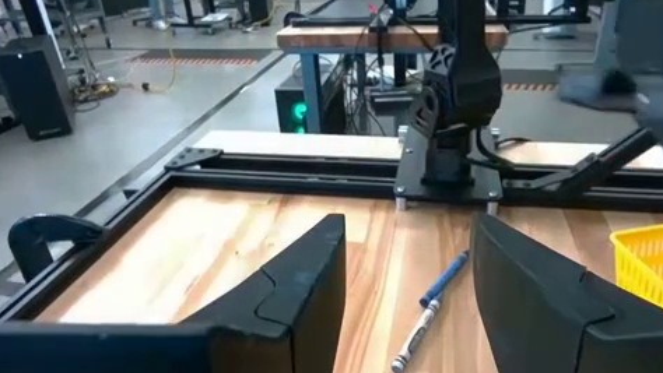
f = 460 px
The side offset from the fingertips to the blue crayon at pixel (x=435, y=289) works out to 4.7 cm to the right.
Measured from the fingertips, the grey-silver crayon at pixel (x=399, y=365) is 27.1 cm away.
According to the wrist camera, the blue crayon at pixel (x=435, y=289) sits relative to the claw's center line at 19.7 cm down.
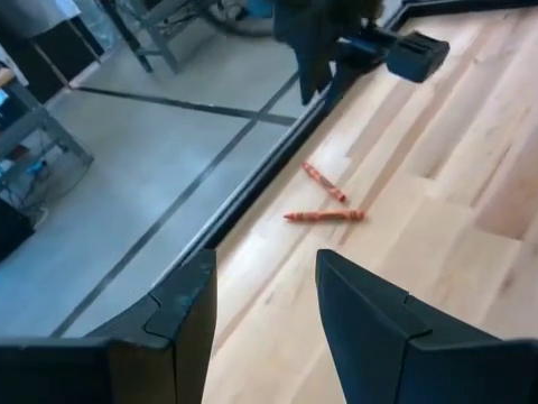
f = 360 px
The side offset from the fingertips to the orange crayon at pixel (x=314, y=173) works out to 8.6 cm to the right.
